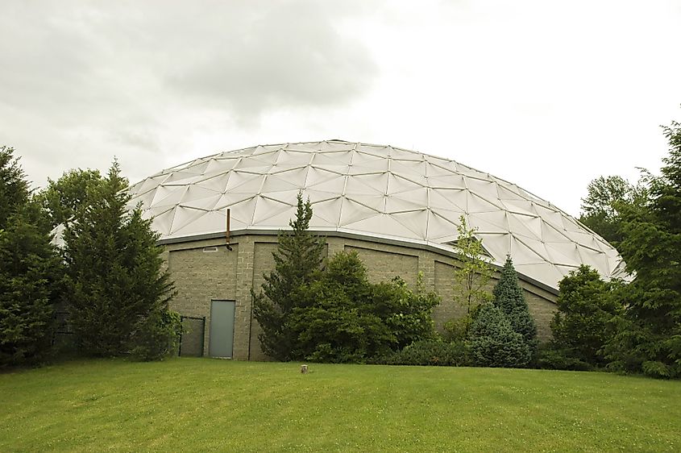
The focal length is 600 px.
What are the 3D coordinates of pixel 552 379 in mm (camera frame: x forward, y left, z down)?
(15867, -5607, 4040)

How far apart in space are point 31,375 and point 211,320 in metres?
7.92

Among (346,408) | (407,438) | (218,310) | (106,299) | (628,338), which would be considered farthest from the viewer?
(218,310)

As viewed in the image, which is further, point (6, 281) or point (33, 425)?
point (6, 281)

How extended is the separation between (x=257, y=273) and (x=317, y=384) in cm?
1035

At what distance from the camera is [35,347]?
63.7 ft

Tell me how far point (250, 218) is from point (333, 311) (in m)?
7.04

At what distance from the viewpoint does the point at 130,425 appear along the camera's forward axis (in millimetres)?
12625

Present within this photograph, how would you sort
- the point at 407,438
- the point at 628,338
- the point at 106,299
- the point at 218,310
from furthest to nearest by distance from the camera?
1. the point at 218,310
2. the point at 106,299
3. the point at 628,338
4. the point at 407,438

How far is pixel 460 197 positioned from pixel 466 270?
7.20 m

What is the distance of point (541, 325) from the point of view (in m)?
24.5

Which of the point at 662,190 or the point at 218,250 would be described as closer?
the point at 662,190

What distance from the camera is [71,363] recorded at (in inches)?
781

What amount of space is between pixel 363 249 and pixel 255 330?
5.55 m

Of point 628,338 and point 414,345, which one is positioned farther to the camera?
point 414,345

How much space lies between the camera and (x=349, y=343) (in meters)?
21.2

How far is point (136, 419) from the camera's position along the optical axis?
13062 millimetres

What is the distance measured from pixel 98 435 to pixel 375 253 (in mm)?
14513

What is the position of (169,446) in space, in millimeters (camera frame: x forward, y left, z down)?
(11188, 3187, 4111)

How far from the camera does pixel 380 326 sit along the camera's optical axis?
21.1 m

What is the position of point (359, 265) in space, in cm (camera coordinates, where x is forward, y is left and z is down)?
(2273, -70, 148)

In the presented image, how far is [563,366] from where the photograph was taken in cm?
2069

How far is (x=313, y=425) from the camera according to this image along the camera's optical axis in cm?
1185
